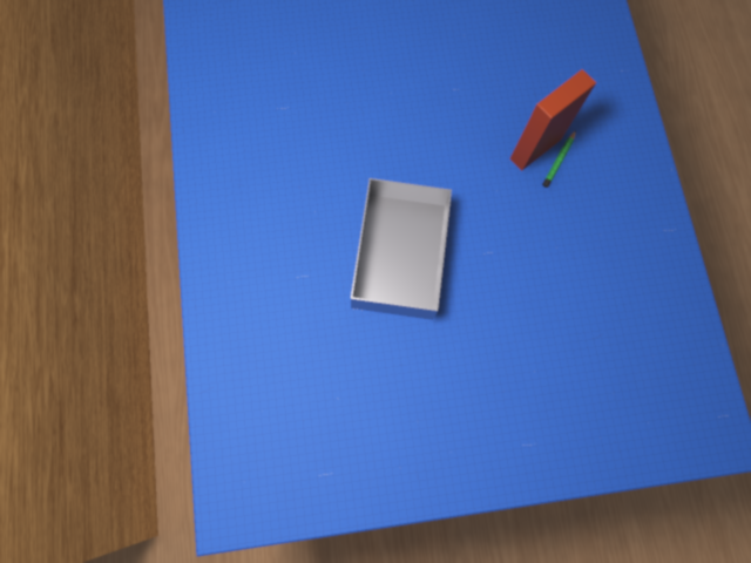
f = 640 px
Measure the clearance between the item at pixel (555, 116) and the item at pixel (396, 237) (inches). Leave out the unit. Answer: 4.3
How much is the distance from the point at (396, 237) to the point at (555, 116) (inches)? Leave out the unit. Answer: 9.3
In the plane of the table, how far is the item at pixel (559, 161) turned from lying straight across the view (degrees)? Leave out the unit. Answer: 60
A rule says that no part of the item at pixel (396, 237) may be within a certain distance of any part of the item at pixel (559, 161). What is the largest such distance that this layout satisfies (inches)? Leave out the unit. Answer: 5.1
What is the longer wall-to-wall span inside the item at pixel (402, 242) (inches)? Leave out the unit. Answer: 5.9
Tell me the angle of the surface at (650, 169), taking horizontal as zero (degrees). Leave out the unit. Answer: 0
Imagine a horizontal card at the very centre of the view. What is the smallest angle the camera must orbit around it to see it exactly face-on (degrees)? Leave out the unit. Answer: 16
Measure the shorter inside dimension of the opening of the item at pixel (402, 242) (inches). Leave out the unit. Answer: 3.8
